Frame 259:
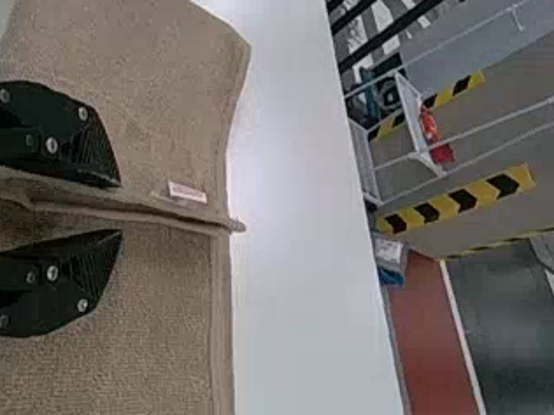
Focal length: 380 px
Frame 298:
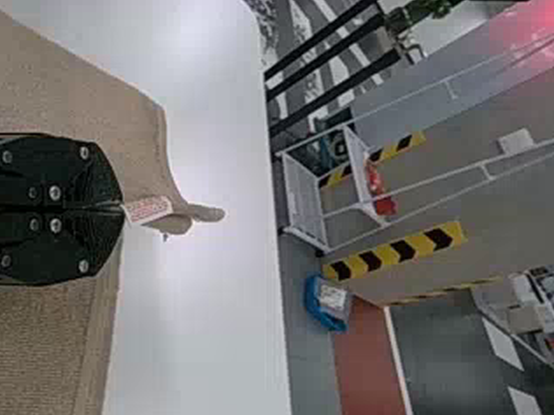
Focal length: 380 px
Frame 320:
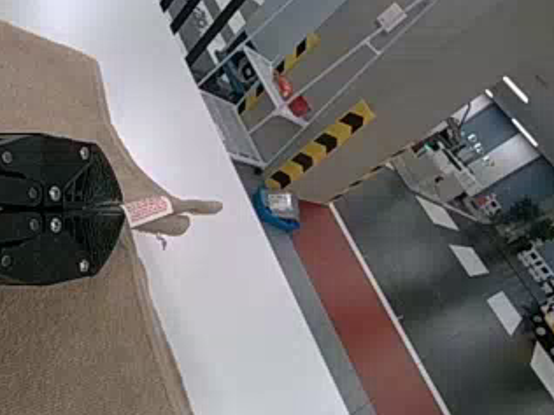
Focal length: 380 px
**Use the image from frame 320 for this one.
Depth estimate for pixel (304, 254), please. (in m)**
Somewhere near 2.38 m.

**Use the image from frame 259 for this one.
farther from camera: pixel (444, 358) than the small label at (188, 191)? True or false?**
True

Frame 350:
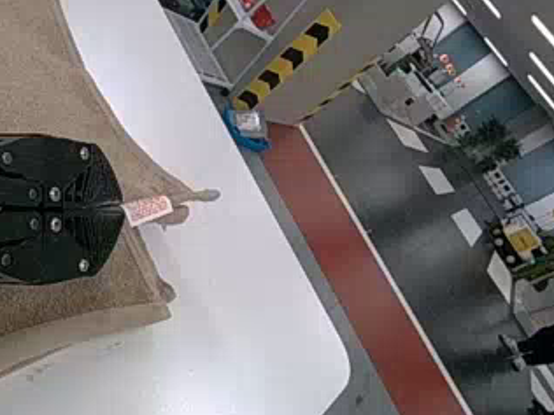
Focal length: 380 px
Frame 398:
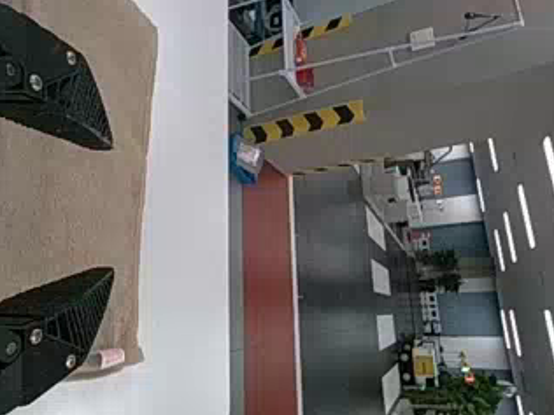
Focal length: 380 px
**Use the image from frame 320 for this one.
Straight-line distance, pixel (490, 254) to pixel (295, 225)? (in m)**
Around 8.33 m, point to point.

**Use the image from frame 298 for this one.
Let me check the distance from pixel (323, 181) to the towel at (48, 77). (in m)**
About 2.34 m apart.

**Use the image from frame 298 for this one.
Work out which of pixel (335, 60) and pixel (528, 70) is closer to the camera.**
I'd say pixel (528, 70).

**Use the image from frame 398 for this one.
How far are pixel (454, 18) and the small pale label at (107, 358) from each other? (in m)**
It comes to 2.46 m.

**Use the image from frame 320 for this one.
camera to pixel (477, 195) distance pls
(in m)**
It's 12.55 m away.

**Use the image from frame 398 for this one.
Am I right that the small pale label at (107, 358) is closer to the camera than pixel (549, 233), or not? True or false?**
True

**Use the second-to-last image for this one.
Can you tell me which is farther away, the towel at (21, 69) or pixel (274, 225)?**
That would be pixel (274, 225).

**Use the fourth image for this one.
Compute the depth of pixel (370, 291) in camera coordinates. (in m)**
Approximately 2.55 m.

